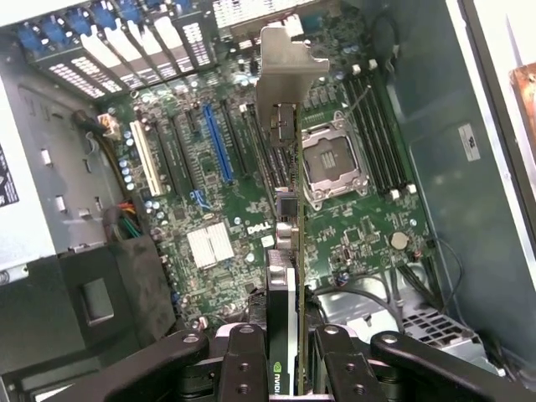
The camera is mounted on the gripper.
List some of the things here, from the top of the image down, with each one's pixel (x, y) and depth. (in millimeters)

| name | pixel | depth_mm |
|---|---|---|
| black memory slot | [363, 106] | 381 |
| black memory slot | [390, 136] | 381 |
| black memory slot | [382, 136] | 381 |
| black memory slot | [237, 146] | 374 |
| black memory slot | [182, 146] | 378 |
| black memory slot | [269, 154] | 379 |
| black memory slot | [170, 166] | 376 |
| silver cpu socket | [334, 167] | 380 |
| blue expansion slot | [227, 172] | 373 |
| black memory slot | [378, 172] | 381 |
| green computer motherboard | [203, 173] | 379 |
| black cable | [427, 262] | 398 |
| black cable | [323, 291] | 374 |
| black cable | [397, 297] | 399 |

